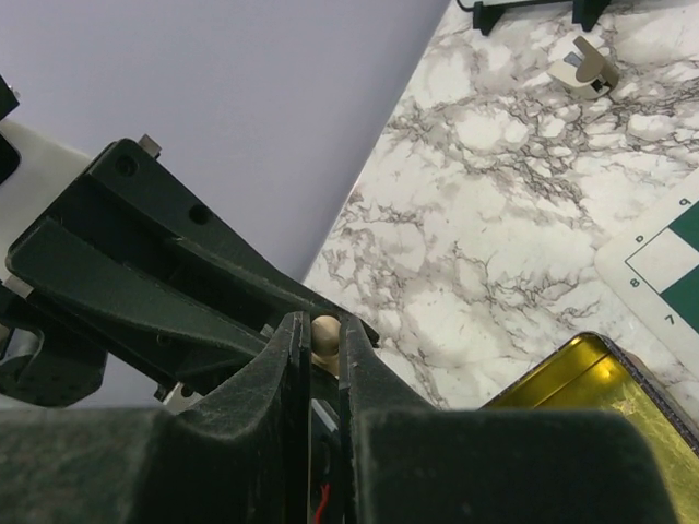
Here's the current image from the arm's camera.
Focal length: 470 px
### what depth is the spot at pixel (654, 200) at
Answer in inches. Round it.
14 in

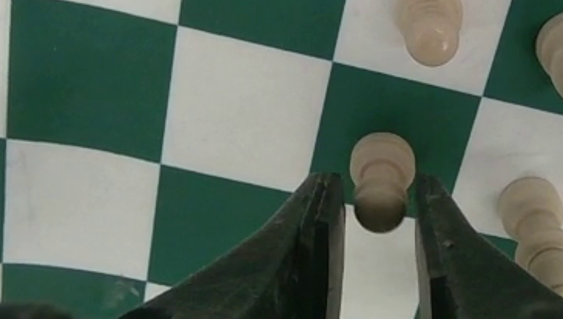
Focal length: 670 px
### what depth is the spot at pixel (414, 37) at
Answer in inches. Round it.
5 in

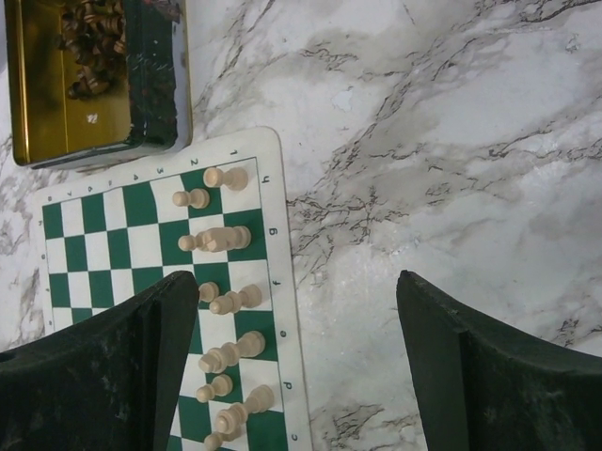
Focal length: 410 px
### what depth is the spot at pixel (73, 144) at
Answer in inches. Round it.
16 in

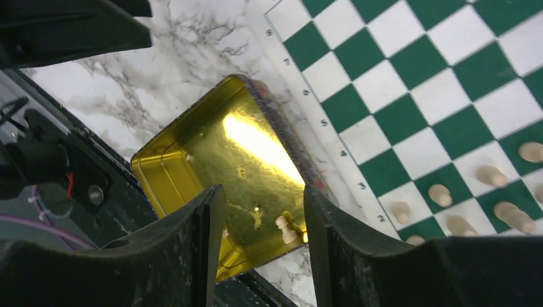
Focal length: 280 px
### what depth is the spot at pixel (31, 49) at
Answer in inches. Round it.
6 in

